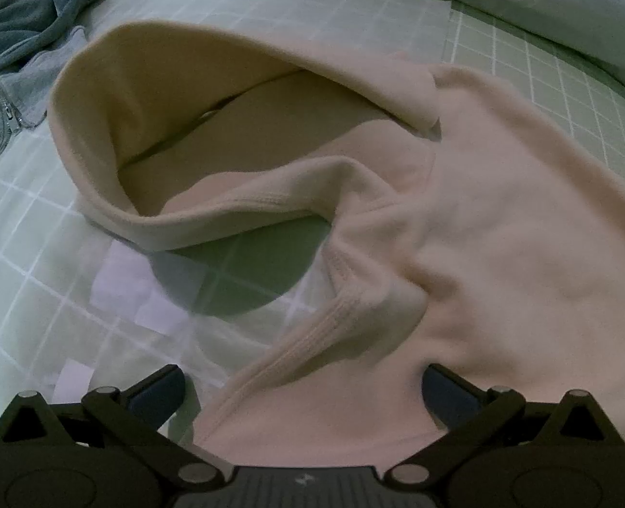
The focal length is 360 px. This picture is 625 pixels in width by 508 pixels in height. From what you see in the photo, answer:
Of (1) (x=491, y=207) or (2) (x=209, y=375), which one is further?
(1) (x=491, y=207)

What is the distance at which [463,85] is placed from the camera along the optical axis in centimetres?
21.6

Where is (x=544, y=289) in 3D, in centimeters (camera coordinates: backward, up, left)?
(-15.9, -1.6, -12.1)

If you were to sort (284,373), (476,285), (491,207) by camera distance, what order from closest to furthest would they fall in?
(284,373)
(476,285)
(491,207)

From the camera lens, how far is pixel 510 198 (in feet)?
0.591

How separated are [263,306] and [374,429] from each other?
0.071 m

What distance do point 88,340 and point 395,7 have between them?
1.218 feet

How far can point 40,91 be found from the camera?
226 mm

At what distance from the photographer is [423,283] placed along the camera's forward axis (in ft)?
0.496

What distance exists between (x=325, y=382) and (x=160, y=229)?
3.42 inches

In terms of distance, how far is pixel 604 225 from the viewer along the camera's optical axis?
179 millimetres

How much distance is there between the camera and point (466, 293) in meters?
0.148

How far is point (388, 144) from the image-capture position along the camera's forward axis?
0.578 ft

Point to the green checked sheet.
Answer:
(5,240)

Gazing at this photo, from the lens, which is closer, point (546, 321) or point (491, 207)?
point (546, 321)

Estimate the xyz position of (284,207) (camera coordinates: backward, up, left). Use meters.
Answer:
(-0.148, 0.019, 0.011)

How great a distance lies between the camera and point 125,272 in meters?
0.163

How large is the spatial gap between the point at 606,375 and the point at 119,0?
22.83 inches
